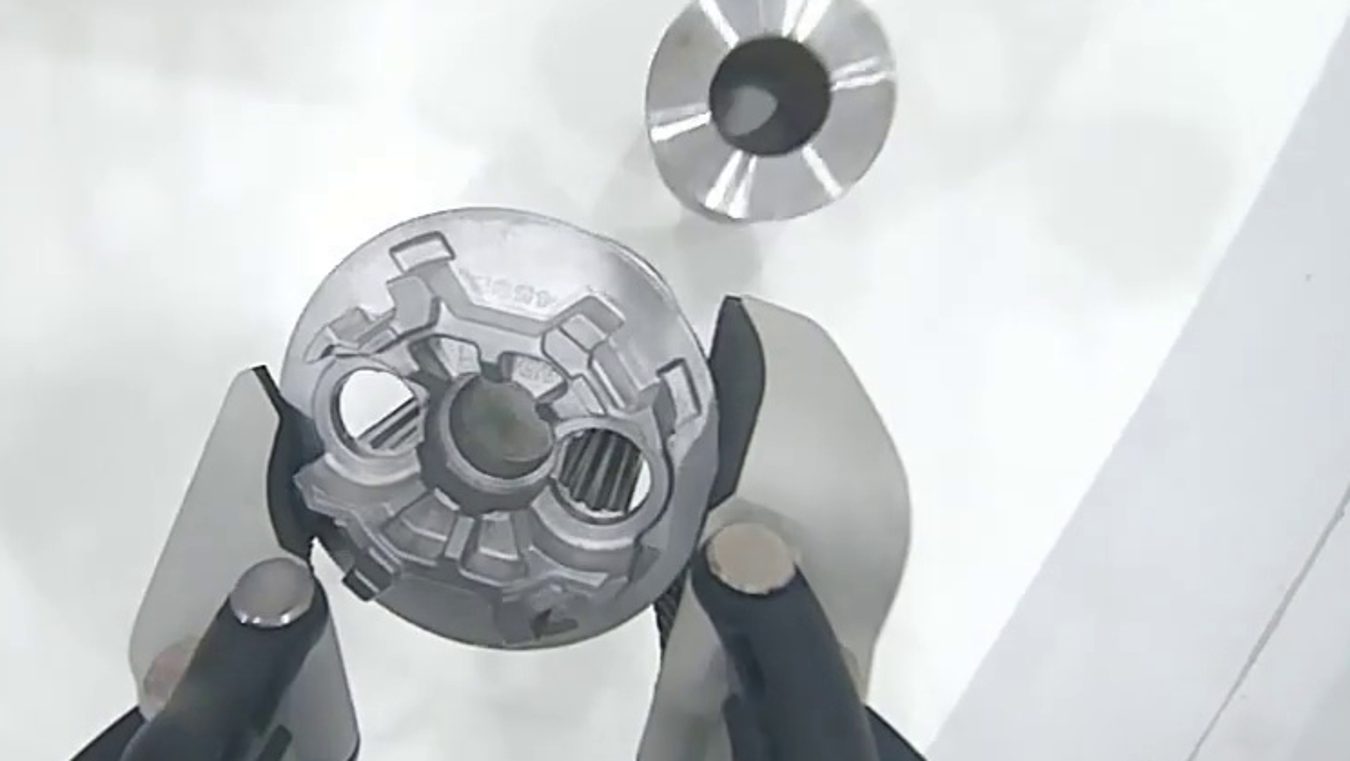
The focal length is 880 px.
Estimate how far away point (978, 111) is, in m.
0.18
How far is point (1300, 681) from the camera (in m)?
0.73
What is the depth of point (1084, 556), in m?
0.74
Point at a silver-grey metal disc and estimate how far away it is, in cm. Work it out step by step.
Pixel: (773, 82)
Endpoints: (646, 95), (895, 95)
Size in pixels = 895 - 646 = 249 px
True size: about 4.0 cm
Depth = focal length * true size / size in pixels = 880 * 4.0 / 249 = 14.1 cm
